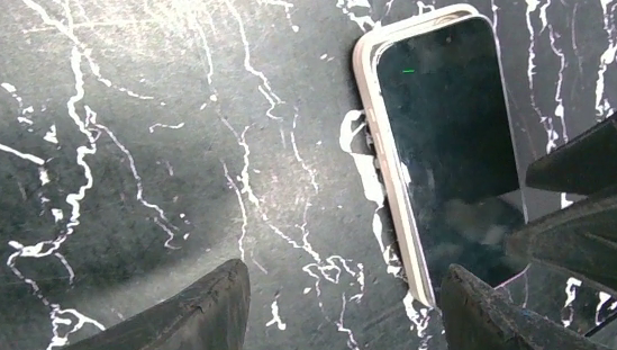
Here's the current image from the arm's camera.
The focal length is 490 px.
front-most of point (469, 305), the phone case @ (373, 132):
point (469, 305)
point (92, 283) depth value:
19.8 cm
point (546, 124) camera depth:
29.4 cm
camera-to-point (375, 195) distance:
24.8 cm
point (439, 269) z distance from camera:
25.5 cm
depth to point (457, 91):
24.6 cm
